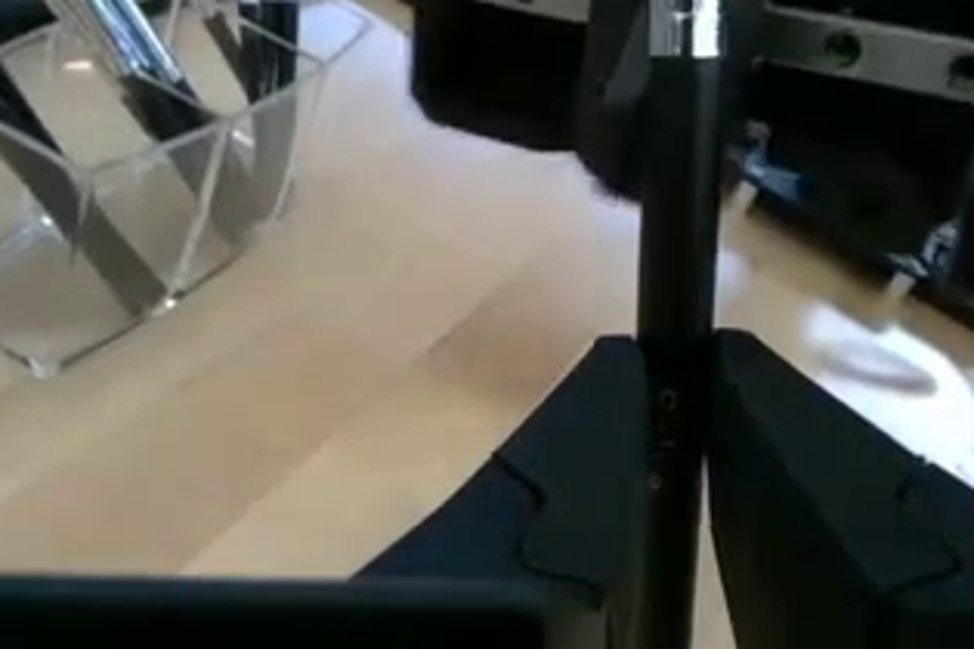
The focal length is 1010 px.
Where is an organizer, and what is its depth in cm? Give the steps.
Pixel: (26, 279)
Endpoints: (67, 34), (204, 280)
Span in the image = √((204 - 67)² + (280 - 34)²) = 282 px
Actual span ≈ 9.5 cm
Depth = focal length × actual span / span in the image = 1010 × 9.5 / 282 = 34.0 cm
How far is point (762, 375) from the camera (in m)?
0.090
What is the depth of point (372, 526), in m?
0.304
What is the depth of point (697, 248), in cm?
9.7
